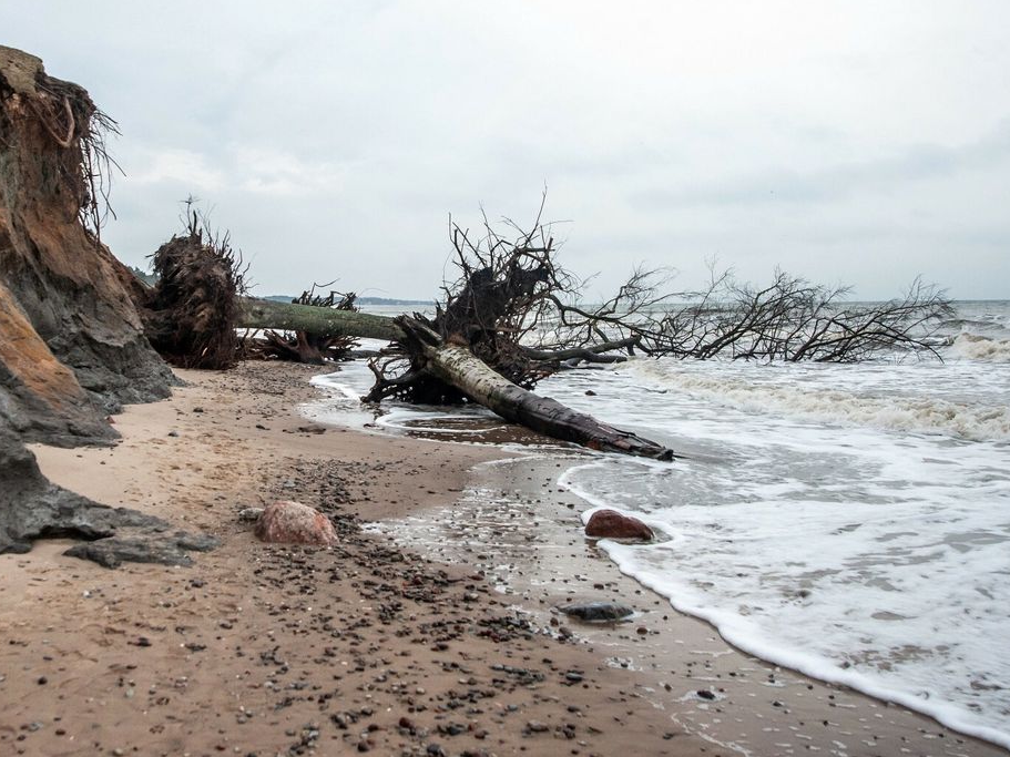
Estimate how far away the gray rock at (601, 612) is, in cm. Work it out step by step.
Opposite edges: (561, 612), (634, 612)
True span ≈ 28.6 cm
Apparent span = 634 - 561 = 73 px
Focal length ≈ 820 px
Distance from the camera = focal length × true span / apparent span = 820 × 28.6 / 73 = 321.3 cm
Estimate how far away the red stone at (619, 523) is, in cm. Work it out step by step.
Opposite edges: (584, 527), (654, 532)
True span ≈ 37.4 cm
Apparent span = √((654 - 584)² + (532 - 527)²) = 70 px
Distance from the camera = focal length × true span / apparent span = 820 × 37.4 / 70 = 438.1 cm
